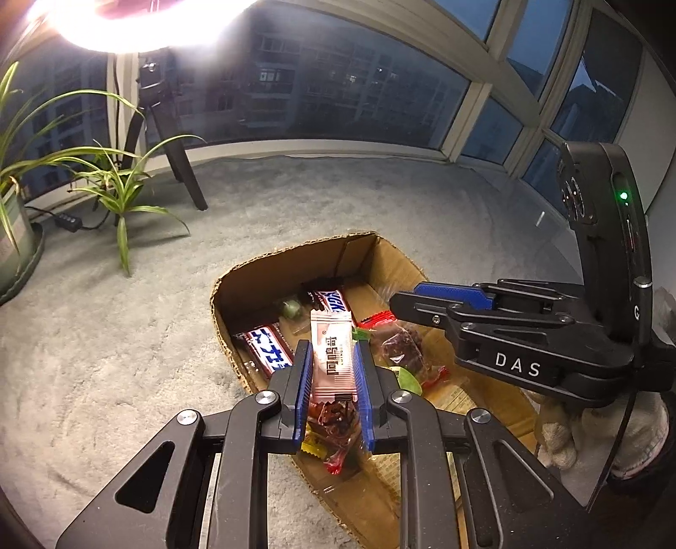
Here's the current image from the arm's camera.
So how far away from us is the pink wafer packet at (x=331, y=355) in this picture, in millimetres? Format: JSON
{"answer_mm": 126}
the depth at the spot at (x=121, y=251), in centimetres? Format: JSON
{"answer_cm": 20.6}
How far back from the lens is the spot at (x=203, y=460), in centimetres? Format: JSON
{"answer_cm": 6.0}
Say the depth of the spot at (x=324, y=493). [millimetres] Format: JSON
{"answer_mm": 141}
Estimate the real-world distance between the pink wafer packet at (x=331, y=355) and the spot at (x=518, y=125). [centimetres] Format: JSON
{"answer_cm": 143.8}
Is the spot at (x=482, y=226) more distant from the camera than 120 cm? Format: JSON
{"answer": false}
